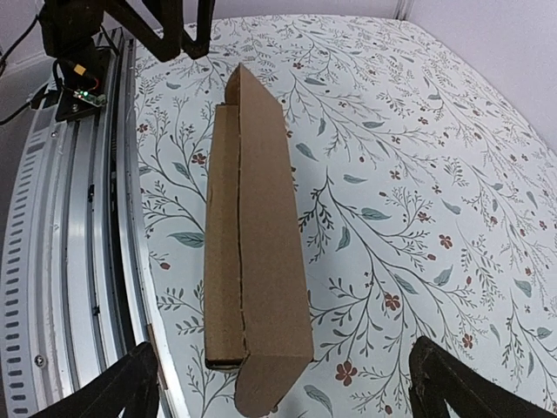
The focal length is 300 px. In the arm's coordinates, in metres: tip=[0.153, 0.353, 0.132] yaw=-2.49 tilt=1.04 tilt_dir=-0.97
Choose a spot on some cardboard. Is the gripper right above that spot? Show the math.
Cardboard: pixel (258, 326)
Going straight down, the gripper lands at: (280, 362)
Error right in the image ≈ -0.008 m
Error up in the image ≈ 0.012 m
Image right, in the arm's axes = (cos(yaw), sin(yaw)) = (cos(-2.49), sin(-2.49)) = (-0.795, -0.606)
Image up, in the arm's axes = (-sin(yaw), cos(yaw)) = (0.606, -0.795)
Move = error right · image right + error up · image up = -0.008 · (-0.795, -0.606) + 0.012 · (0.606, -0.795) = (0.014, -0.005) m
Goal = tip + move = (0.153, 0.353) + (0.014, -0.005) = (0.167, 0.348) m
Length of the move = √(0.014² + (-0.005)²) = 0.015 m
Lined up (within 0.02 m)? 0.015 < 0.02, so yes
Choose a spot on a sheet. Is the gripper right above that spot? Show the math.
Sheet: pixel (424, 180)
Going straight down, the gripper lands at: (280, 362)
Error right in the image ≈ 0.181 m
Error up in the image ≈ 0.194 m
Image right, in the arm's axes = (cos(yaw), sin(yaw)) = (cos(-2.49), sin(-2.49)) = (-0.795, -0.606)
Image up, in the arm's axes = (-sin(yaw), cos(yaw)) = (0.606, -0.795)
Move = error right · image right + error up · image up = 0.181 · (-0.795, -0.606) + 0.194 · (0.606, -0.795) = (-0.026, -0.264) m
Goal = tip + move = (0.153, 0.353) + (-0.026, -0.264) = (0.127, 0.089) m
Length of the move = √((-0.026)² + (-0.264)²) = 0.265 m
Lined up (within 0.02 m)? 0.265 ≥ 0.02, so no
